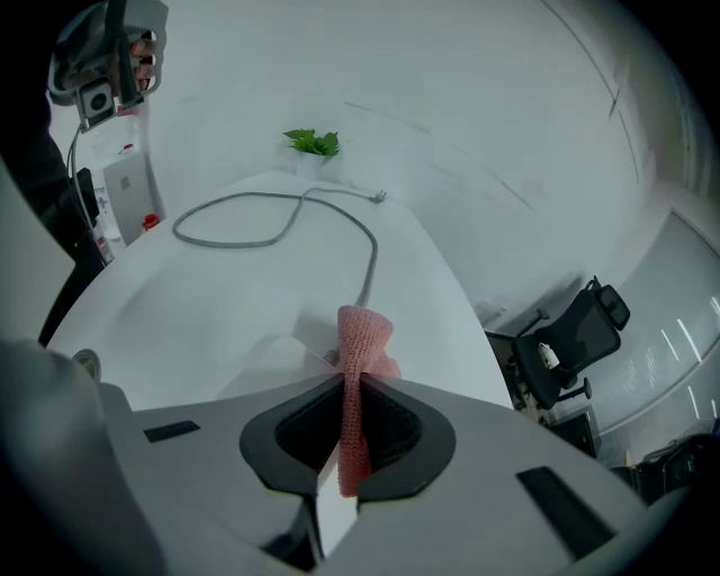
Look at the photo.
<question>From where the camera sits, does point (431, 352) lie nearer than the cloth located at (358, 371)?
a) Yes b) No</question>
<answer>b</answer>
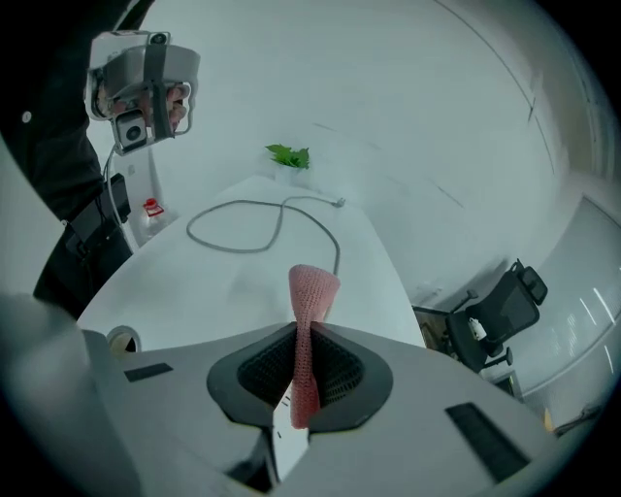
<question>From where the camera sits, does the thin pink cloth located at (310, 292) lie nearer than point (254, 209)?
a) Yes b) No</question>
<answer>a</answer>
